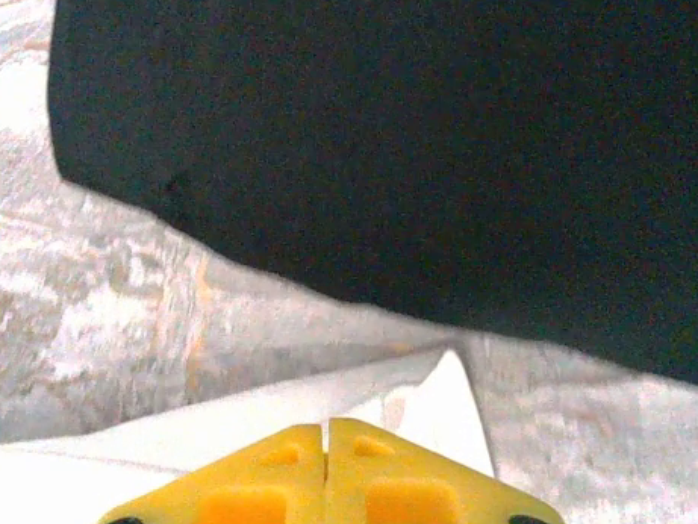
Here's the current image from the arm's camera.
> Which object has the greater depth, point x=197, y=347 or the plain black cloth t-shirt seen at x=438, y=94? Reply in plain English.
As for point x=197, y=347 and the plain black cloth t-shirt seen at x=438, y=94, the farther away is point x=197, y=347.
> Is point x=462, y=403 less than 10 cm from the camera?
No
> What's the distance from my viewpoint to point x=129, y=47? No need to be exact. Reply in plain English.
In camera coordinates, point x=129, y=47 has a depth of 17 cm.
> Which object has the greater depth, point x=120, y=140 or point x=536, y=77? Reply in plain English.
Of the two, point x=120, y=140 and point x=536, y=77, the farther is point x=120, y=140.
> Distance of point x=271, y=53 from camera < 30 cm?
Yes
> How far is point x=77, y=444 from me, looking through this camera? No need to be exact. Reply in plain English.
The image puts point x=77, y=444 at a depth of 22 cm.
